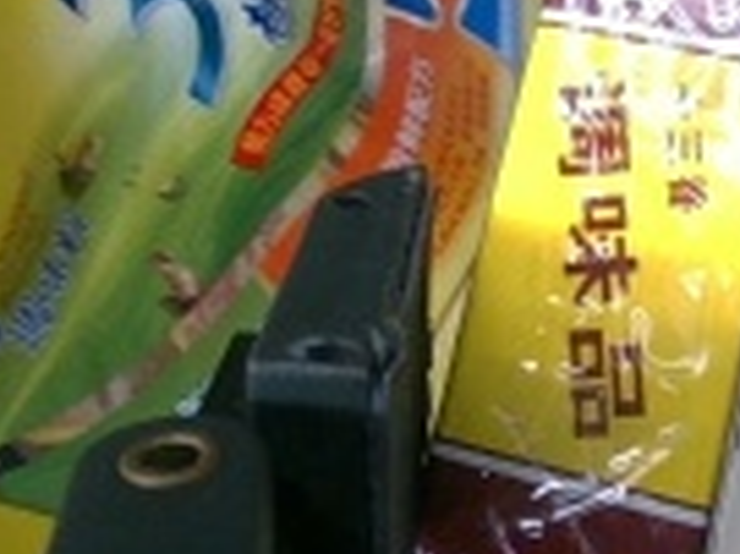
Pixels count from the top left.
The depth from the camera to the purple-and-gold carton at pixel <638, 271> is 9.2 cm.
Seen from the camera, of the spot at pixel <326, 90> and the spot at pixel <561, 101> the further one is the spot at pixel <326, 90>.
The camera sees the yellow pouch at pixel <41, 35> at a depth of 13.0 cm.
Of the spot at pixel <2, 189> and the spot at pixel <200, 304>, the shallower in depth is the spot at pixel <2, 189>.
